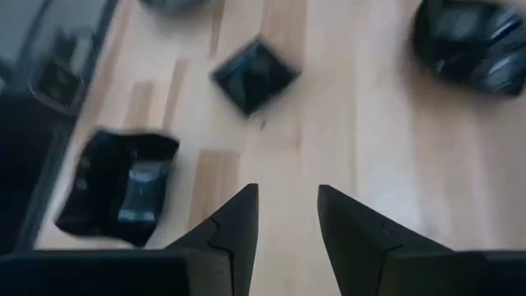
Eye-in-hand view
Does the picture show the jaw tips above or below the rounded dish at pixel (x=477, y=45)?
below

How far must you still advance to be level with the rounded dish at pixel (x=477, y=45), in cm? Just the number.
12.7

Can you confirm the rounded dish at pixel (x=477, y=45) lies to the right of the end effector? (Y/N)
Y

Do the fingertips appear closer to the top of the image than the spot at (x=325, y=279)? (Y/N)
Y

